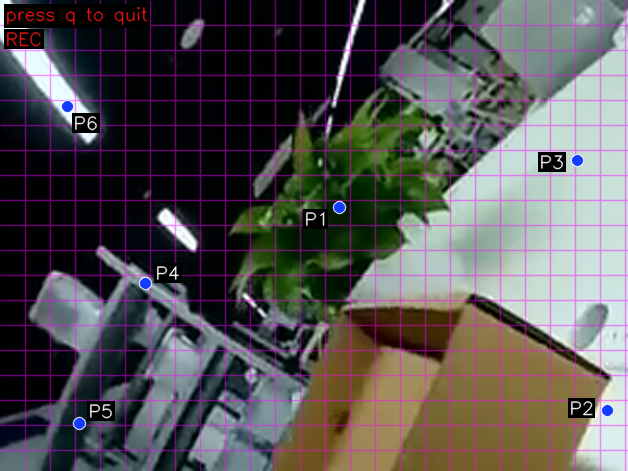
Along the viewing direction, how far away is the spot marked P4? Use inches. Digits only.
95.2
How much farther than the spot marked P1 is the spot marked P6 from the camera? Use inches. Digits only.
66.1
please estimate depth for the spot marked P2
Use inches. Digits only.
9.8
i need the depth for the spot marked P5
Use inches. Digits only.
106.8
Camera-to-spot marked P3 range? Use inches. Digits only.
22.9
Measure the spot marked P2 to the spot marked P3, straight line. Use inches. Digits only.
16.5
